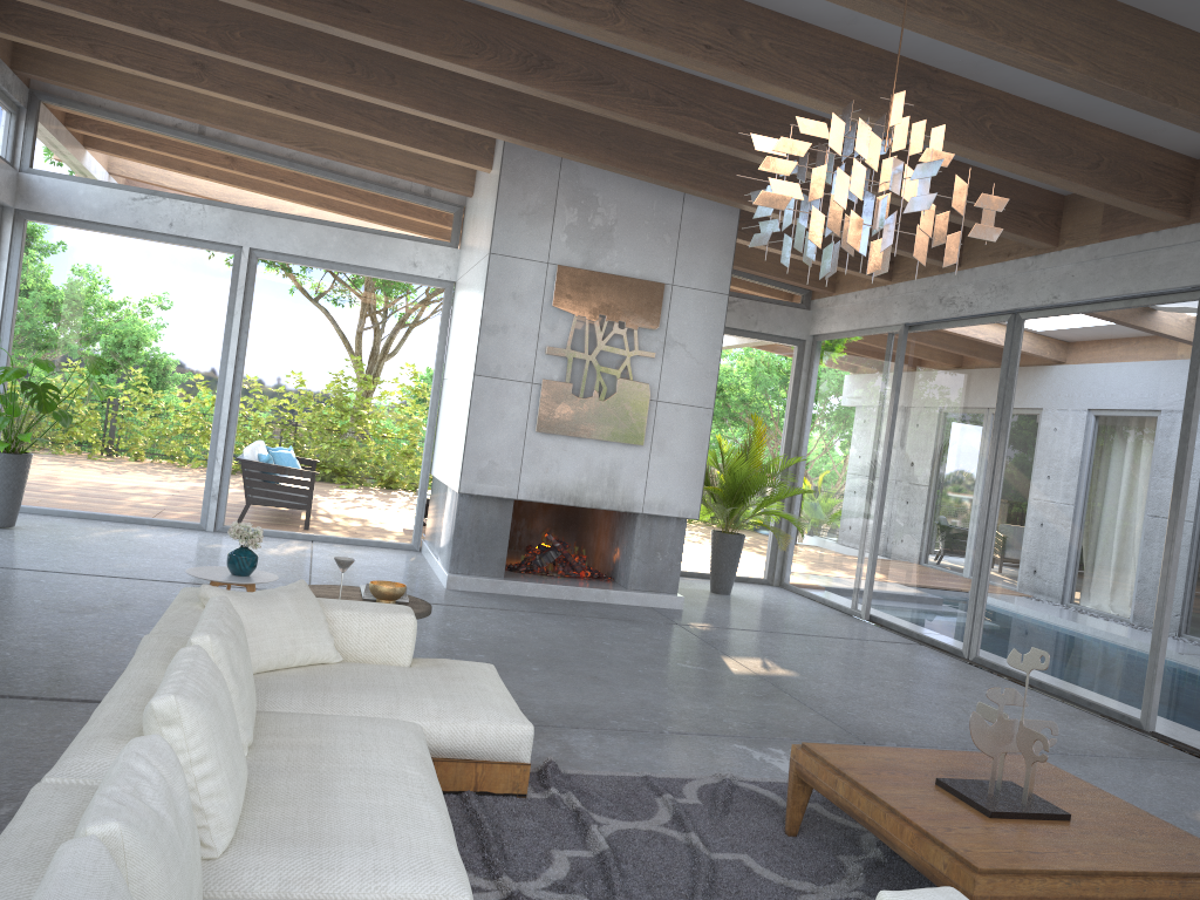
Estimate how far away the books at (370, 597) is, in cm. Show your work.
Edge pixels: (360, 591), (408, 596)
True size ≈ 24.1 cm
Apparent size = √((408 - 360)² + (596 - 591)²) = 48 px
Focal length ≈ 1040 px
Depth = focal length · true size / apparent size = 1040 · 24.1 / 48 = 522.2 cm
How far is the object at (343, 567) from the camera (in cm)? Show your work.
Edge pixels: (335, 556), (341, 599)
True size ≈ 19.7 cm
Apparent size = √((341 - 335)² + (599 - 556)²) = 43 px
Depth = focal length · true size / apparent size = 1040 · 19.7 / 43 = 476.5 cm
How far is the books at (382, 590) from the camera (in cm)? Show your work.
Edge pixels: (362, 590), (407, 593)
True size ≈ 22.1 cm
Apparent size = √((407 - 362)² + (593 - 590)²) = 45 px
Depth = focal length · true size / apparent size = 1040 · 22.1 / 45 = 510.8 cm
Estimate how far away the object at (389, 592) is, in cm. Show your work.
Edge pixels: (369, 590), (406, 592)
True size ≈ 17.8 cm
Apparent size = √((406 - 369)² + (592 - 590)²) = 37 px
Depth = focal length · true size / apparent size = 1040 · 17.8 / 37 = 500.3 cm
